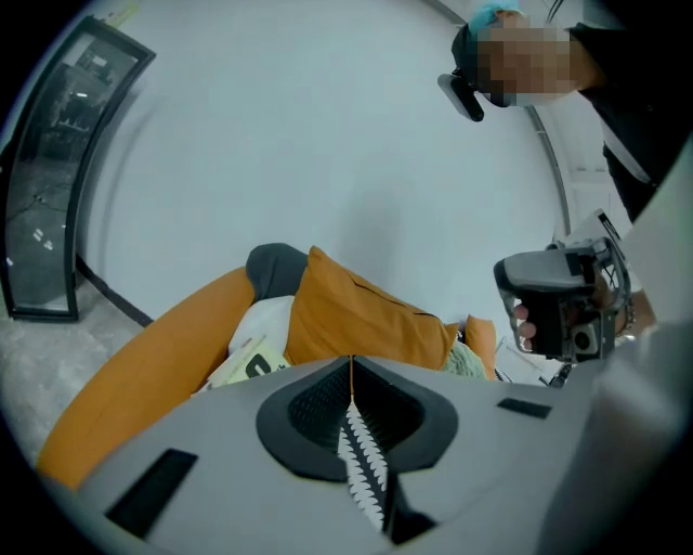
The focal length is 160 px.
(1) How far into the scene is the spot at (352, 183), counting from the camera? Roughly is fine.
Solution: 52 cm
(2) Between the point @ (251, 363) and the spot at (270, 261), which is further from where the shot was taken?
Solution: The spot at (270, 261)
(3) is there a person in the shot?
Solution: Yes, at upper right.
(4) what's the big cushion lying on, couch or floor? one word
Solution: Couch
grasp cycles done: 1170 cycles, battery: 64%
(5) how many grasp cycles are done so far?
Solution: 1170 grasp cycles are done so far.
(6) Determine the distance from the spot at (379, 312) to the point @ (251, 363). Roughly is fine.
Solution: 29 cm
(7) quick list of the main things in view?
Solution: Couch, pillows, person, handheld device, gripper, glass-paned frame
